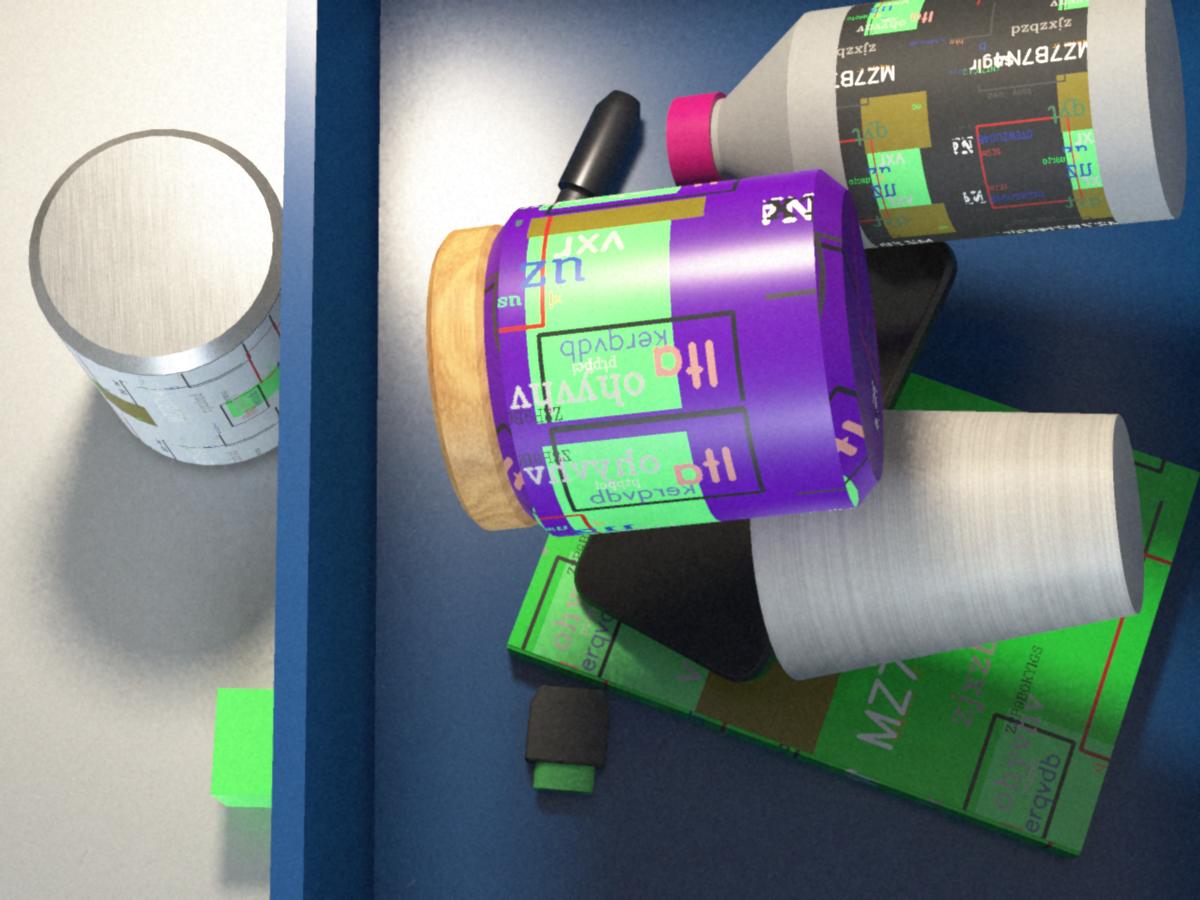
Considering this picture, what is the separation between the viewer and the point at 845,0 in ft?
2.657

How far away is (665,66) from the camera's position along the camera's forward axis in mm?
804

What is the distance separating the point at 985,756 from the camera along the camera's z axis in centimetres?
73.1

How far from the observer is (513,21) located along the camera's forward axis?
2.654 feet

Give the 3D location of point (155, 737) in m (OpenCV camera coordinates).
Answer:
(-0.139, 0.090, 0.751)

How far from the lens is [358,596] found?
706mm

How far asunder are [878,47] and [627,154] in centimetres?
16.0

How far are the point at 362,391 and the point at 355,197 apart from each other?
5.9cm

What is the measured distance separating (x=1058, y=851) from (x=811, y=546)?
0.162 meters

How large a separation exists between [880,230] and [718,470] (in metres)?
0.119

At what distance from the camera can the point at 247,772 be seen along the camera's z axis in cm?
71.6

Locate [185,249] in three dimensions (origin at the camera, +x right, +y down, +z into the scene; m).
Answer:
(-0.117, -0.057, 0.676)

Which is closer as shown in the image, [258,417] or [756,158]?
[756,158]

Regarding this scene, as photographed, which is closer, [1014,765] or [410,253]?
[1014,765]

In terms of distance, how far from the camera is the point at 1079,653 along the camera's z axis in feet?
2.424

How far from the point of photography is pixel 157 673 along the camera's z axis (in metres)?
0.756

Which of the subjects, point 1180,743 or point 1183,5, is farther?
point 1183,5
